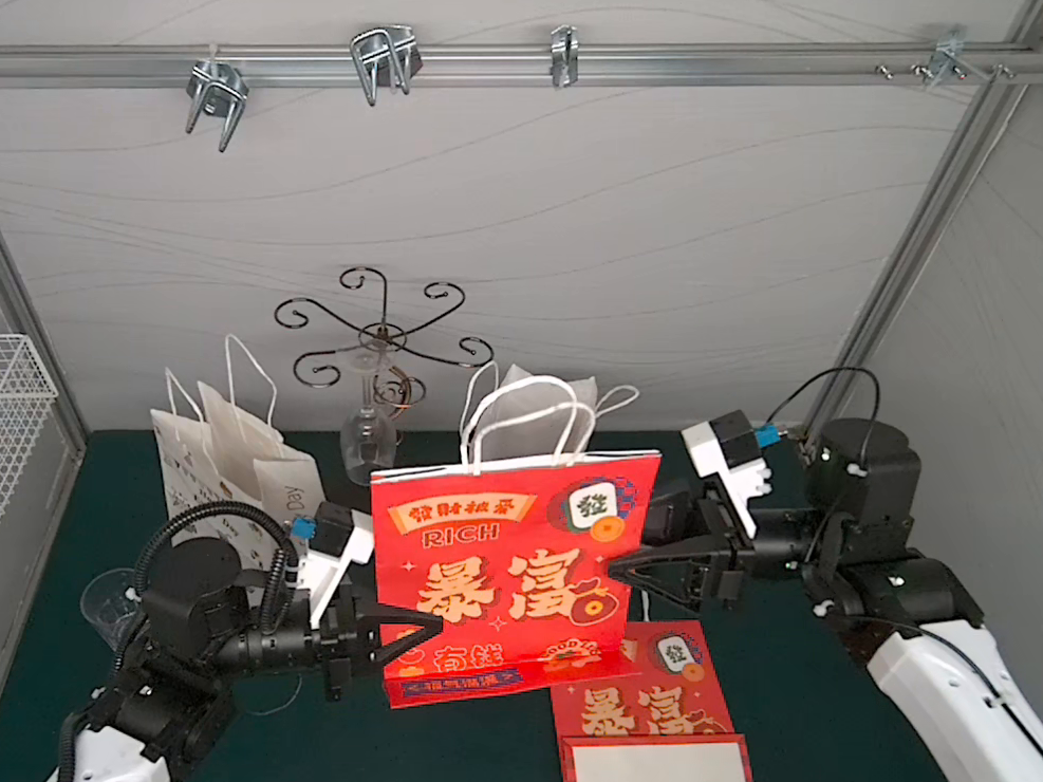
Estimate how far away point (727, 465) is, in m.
0.563
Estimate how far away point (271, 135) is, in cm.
89.4
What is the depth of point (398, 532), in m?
0.571
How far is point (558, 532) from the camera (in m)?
0.593
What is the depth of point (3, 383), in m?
0.726
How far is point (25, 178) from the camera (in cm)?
93.5
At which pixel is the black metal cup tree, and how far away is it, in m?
(383, 345), 0.889 m
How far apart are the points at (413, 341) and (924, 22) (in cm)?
64.6
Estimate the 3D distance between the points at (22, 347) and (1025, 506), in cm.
106.3
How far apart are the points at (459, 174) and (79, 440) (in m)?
0.731
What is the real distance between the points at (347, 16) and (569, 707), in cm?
79.9
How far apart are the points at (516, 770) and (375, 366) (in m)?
0.488
